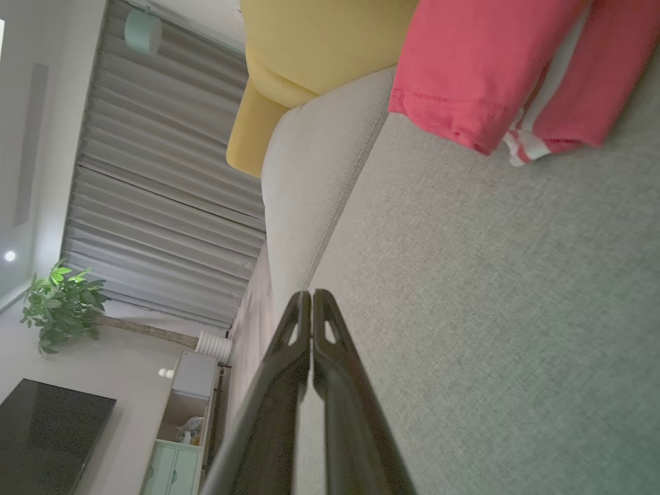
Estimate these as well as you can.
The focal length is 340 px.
Along the camera's viewing axis, the point at (40, 358) is 2.64 metres out.
In terms of distance to the camera, between the point at (211, 18) and the point at (225, 203) the larger belongs to the point at (225, 203).
The distance from the camera to the point at (597, 67) is 0.14 metres.
The distance separating the point at (211, 18) and the point at (225, 203) is roughly 1.75 metres.
Measured from the camera, the point at (530, 86) is 0.15 metres away.
Seen from the camera, the point at (244, 318) lies at a depth of 3.38 metres.
The camera sees the point at (123, 251) at a depth of 3.67 metres.
